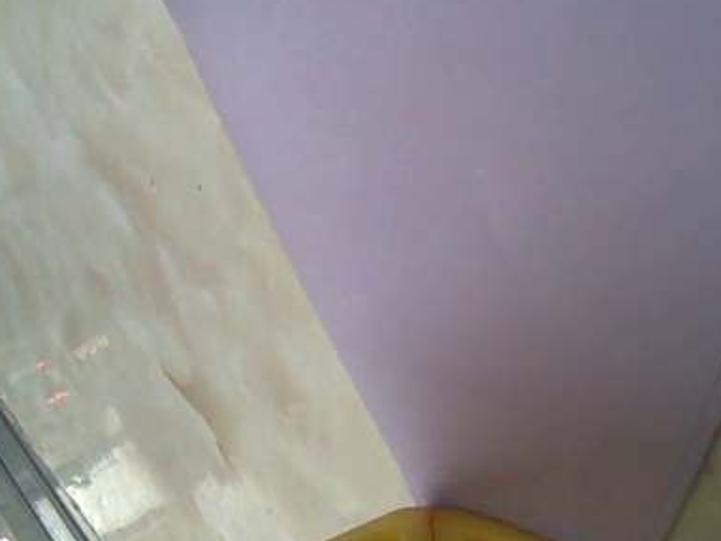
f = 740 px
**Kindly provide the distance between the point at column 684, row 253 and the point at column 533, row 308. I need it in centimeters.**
approx 1.8 cm

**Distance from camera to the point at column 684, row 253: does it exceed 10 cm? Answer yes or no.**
No

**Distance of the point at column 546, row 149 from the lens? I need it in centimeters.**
Roughly 6.7 cm from the viewpoint.

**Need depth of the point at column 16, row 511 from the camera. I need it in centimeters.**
29.3 cm.

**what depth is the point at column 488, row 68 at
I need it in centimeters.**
Its depth is about 7.0 cm.

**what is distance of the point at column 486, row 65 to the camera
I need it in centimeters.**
Estimated at 7.0 cm.

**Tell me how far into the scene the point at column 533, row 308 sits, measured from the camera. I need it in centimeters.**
About 7.4 cm.

